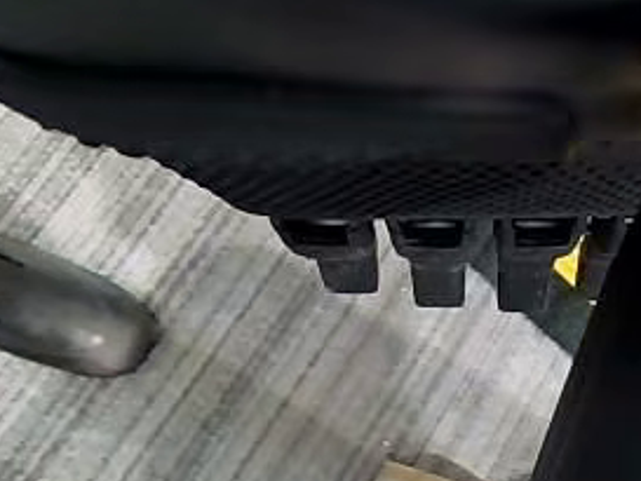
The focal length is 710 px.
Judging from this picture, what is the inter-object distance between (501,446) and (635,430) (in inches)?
21.79

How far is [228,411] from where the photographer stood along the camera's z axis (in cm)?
52.0

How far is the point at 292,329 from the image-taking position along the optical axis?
1.765 feet

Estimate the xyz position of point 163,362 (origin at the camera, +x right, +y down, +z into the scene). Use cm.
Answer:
(-10.5, 8.6, 52.0)

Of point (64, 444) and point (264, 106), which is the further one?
point (64, 444)

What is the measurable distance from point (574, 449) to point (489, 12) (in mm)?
37

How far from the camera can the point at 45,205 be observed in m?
0.53

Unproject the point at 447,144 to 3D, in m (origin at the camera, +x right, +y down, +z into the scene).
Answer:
(0.011, -0.008, 0.063)

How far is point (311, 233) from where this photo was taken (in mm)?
163

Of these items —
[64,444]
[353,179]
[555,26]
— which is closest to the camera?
[555,26]

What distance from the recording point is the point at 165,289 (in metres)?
0.53

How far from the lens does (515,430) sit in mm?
575

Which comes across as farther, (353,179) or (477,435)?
(477,435)

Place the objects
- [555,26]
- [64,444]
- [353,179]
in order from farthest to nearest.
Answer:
[64,444], [353,179], [555,26]

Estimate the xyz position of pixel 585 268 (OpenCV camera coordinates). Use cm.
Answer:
(5.9, 0.5, 15.2)

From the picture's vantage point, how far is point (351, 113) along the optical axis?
61 millimetres

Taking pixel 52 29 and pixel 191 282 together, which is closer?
pixel 52 29

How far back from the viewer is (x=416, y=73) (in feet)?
0.18

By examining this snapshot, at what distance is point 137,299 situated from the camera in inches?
20.68

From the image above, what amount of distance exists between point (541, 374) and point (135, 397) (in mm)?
321

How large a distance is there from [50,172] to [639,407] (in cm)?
51.8

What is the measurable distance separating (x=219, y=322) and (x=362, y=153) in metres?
0.47

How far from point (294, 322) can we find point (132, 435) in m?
0.13
